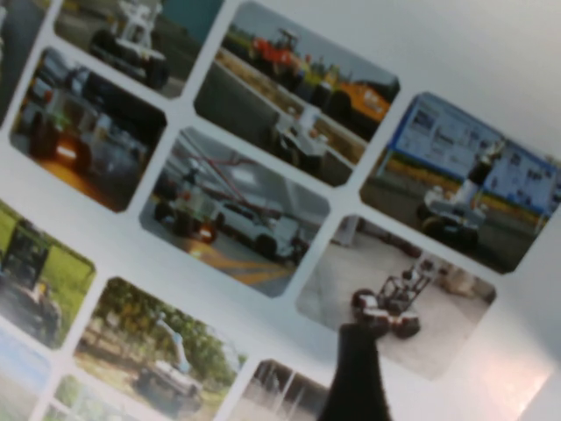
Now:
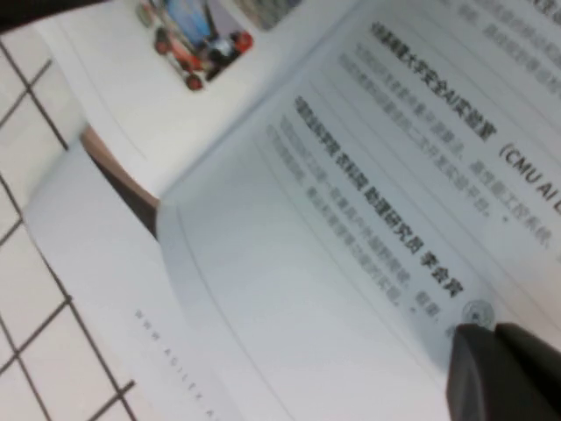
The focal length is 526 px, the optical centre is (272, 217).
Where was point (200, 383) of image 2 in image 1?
out of view
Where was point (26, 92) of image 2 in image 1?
out of view
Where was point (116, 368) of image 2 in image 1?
out of view
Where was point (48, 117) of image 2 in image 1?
out of view
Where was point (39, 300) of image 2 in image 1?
out of view
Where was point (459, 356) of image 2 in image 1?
on the gripper
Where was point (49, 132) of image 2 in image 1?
out of view
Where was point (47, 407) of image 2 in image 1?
out of view
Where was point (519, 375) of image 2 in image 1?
on the gripper
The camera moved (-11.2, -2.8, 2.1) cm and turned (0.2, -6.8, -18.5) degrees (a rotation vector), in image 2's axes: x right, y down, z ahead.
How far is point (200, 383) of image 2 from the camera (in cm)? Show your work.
In image 1: out of view, so can't triangulate
Estimated depth ≈ 20.6 cm
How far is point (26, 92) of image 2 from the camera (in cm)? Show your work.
In image 1: out of view, so can't triangulate
Estimated depth ≈ 25.8 cm
